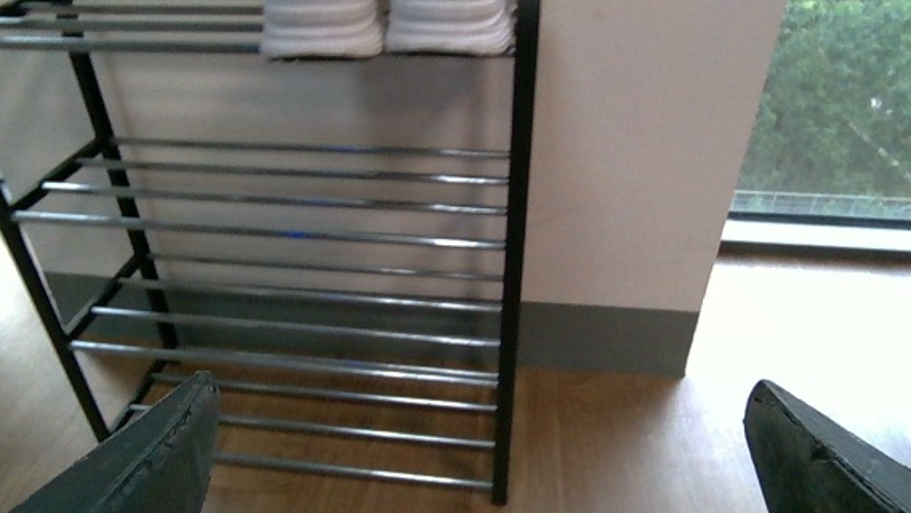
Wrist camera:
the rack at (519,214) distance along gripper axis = 35.2 centimetres
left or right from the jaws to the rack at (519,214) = Right
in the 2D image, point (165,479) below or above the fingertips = Below
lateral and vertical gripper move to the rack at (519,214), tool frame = Right 5.7 centimetres, down 14.4 centimetres
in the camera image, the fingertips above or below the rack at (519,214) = Below
